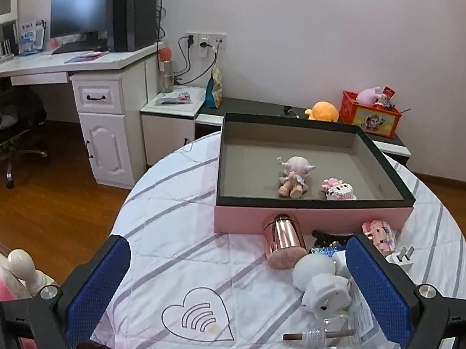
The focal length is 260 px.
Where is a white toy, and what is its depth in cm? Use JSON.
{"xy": [325, 289], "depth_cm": 20.6}
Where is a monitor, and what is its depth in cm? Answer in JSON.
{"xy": [79, 3], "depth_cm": 115.2}
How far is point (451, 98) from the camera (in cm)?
130.8
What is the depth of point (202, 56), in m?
1.432
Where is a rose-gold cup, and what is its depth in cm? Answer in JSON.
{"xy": [285, 244], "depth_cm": 25.9}
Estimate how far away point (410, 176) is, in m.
0.451
